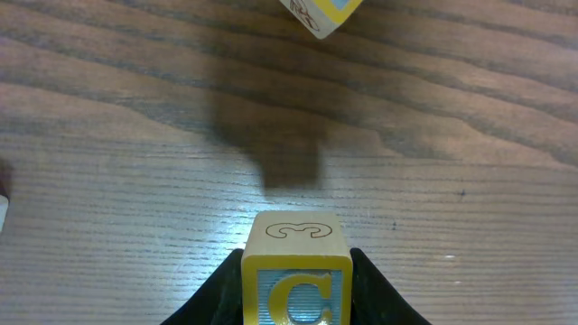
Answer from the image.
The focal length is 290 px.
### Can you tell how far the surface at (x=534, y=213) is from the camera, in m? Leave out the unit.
0.156

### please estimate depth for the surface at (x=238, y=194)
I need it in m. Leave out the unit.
0.136

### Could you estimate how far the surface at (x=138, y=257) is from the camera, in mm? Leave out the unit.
138

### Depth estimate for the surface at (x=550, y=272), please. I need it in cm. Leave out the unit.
16.7

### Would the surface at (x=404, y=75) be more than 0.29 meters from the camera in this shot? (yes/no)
No.

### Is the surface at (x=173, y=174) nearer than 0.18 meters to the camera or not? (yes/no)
Yes.

